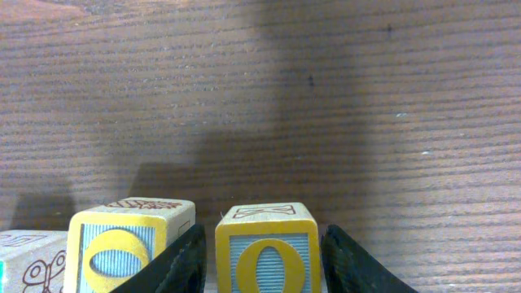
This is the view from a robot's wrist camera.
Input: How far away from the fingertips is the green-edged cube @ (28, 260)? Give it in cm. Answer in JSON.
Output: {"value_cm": 7.6}
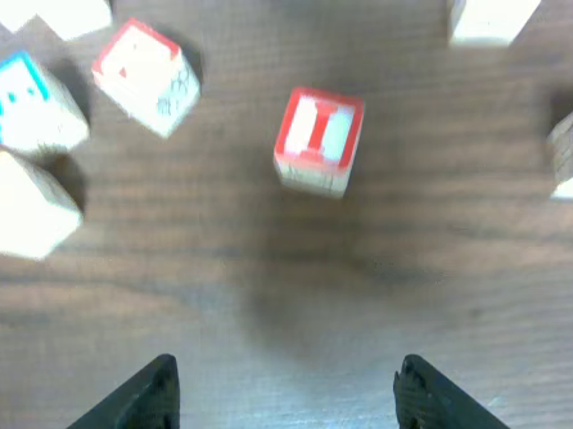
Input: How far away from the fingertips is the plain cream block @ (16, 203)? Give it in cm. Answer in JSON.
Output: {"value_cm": 14.2}
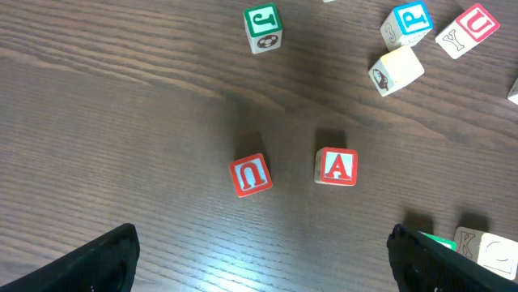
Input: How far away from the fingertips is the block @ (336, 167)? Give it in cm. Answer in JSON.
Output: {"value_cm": 14.0}
